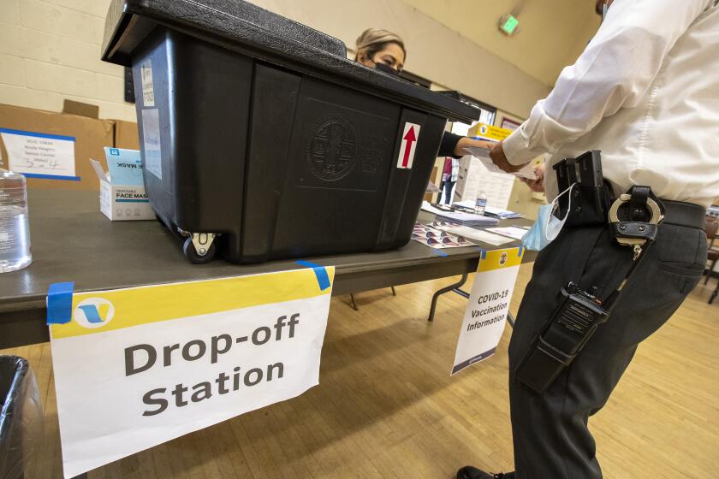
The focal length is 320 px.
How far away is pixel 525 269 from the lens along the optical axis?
140 inches

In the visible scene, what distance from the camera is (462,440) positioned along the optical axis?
113cm

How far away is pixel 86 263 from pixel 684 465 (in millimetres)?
1916

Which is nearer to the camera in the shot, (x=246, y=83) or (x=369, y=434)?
(x=246, y=83)

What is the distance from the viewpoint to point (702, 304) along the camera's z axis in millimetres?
3262

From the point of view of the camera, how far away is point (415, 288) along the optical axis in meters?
2.48

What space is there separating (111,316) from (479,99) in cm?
483

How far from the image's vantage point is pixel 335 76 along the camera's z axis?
495 mm

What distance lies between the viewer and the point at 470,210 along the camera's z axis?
1.63m

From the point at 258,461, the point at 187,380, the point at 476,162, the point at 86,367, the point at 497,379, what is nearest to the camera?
the point at 86,367

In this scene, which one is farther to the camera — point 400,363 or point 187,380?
point 400,363

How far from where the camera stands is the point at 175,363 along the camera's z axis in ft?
1.50

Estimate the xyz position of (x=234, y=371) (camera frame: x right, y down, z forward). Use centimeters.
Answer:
(-20, 21, 52)

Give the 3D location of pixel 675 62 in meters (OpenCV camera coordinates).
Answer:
(0.57, -0.32, 0.57)

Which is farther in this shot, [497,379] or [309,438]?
[497,379]

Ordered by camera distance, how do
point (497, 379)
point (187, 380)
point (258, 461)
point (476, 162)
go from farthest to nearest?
1. point (476, 162)
2. point (497, 379)
3. point (258, 461)
4. point (187, 380)

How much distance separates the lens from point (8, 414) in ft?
1.79

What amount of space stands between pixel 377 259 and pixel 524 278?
304 cm

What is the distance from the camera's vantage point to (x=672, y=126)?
22.2 inches

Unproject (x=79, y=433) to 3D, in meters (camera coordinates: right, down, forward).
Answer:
(-0.35, 0.24, 0.40)

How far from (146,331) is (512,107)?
5603 mm

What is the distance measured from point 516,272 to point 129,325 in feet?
3.49

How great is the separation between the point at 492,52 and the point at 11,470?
5.25 metres
